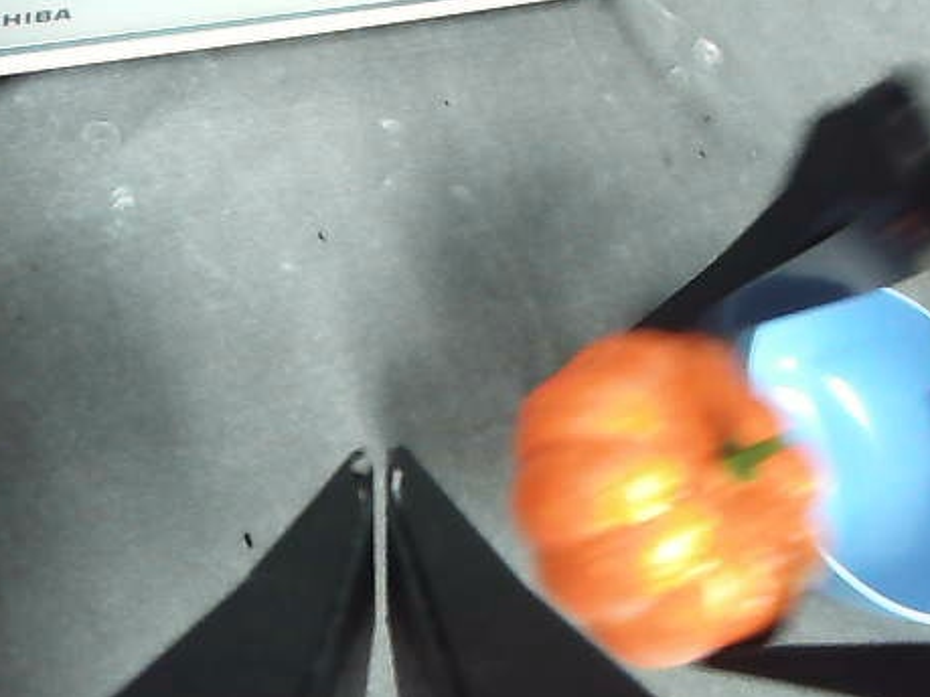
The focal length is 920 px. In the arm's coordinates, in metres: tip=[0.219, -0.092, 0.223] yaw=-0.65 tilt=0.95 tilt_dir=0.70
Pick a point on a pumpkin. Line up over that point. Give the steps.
Pumpkin: pixel (665, 497)
Spot straight below the gripper: (202, 686)
Gap right in the image ≈ 0.081 m
Gap up in the image ≈ 0.023 m
Image right, in the arm's axes = (cos(yaw), sin(yaw)) = (cos(-0.65), sin(-0.65)) = (0.796, -0.605)
Image up, in the arm's axes = (-sin(yaw), cos(yaw)) = (0.605, 0.796)
Move = gap right · image right + gap up · image up = 0.081 · (0.796, -0.605) + 0.023 · (0.605, 0.796) = (0.078, -0.031) m
Goal = tip + move = (0.219, -0.092) + (0.078, -0.031) = (0.297, -0.123) m
Length of the move = √(0.078² + (-0.031)²) = 0.084 m
Already lined up (within 0.02 m)? 0.084 ≥ 0.02, so no
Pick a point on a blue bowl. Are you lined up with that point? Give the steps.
Blue bowl: pixel (918, 499)
Spot straight below the gripper: (202, 686)
Gap right in the image ≈ 0.294 m
Gap up in the image ≈ 0.081 m
Image right, in the arm's axes = (cos(yaw), sin(yaw)) = (cos(-0.65), sin(-0.65)) = (0.796, -0.605)
Image up, in the arm's axes = (-sin(yaw), cos(yaw)) = (0.605, 0.796)
Move = gap right · image right + gap up · image up = 0.294 · (0.796, -0.605) + 0.081 · (0.605, 0.796) = (0.283, -0.113) m
Goal = tip + move = (0.219, -0.092) + (0.283, -0.113) = (0.502, -0.205) m
Length of the move = √(0.283² + (-0.113)²) = 0.305 m
Lined up (within 0.02 m)? 0.305 ≥ 0.02, so no
